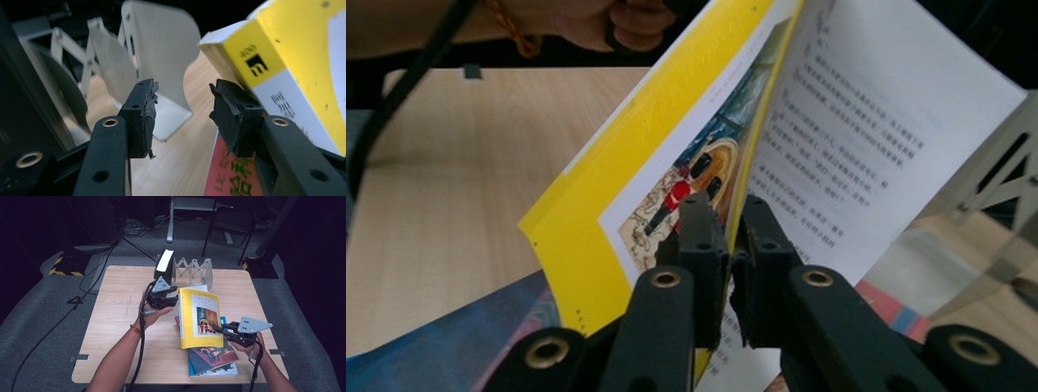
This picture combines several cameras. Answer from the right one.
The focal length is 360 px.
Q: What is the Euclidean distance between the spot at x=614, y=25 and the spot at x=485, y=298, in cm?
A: about 19.1cm
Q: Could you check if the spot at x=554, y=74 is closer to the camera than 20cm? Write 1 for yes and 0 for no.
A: 0
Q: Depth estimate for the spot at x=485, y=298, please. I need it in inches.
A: about 7.1in
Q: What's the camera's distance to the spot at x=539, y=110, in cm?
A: about 42.8cm
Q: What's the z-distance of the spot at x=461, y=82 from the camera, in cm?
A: about 44.8cm
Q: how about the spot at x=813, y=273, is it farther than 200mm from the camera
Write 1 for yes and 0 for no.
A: 0
